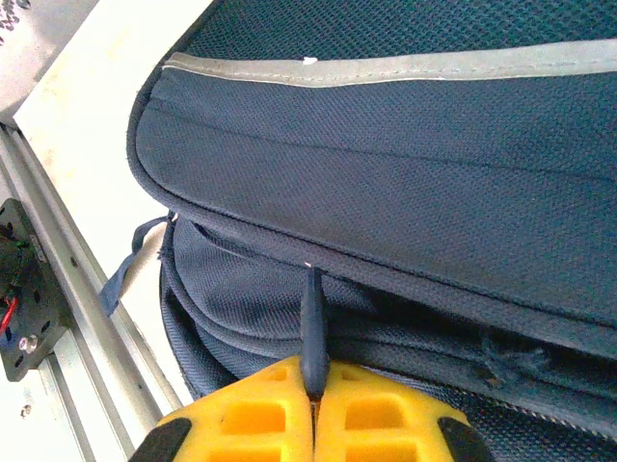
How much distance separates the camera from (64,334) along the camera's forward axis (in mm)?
296

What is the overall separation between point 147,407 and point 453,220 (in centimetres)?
23.3

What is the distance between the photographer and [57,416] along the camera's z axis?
0.268 meters

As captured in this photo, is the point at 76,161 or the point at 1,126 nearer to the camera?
the point at 76,161

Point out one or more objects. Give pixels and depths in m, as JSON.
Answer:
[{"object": "bag", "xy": [405, 173], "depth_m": 0.091}]

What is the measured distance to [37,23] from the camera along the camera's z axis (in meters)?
0.501

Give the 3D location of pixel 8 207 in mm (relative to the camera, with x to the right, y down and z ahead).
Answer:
(-312, -29, 390)

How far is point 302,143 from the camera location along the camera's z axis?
0.106 metres

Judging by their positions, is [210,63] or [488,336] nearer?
[488,336]

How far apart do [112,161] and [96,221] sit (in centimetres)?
5.9

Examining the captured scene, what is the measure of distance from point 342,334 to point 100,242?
28.3cm

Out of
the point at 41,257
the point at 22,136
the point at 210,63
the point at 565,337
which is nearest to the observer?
the point at 565,337

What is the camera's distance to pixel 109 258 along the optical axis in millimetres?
299

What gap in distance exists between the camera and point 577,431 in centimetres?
7.6

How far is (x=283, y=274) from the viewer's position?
0.353 ft

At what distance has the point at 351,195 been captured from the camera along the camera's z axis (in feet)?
0.309

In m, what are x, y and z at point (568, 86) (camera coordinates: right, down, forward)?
(0.055, -0.032, 0.079)

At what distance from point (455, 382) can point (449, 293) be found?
0.022m
